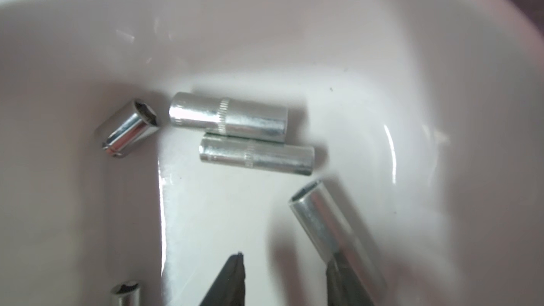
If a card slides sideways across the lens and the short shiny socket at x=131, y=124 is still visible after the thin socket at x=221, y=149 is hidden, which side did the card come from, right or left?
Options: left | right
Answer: right
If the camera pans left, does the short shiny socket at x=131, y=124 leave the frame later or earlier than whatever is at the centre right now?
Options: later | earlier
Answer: later
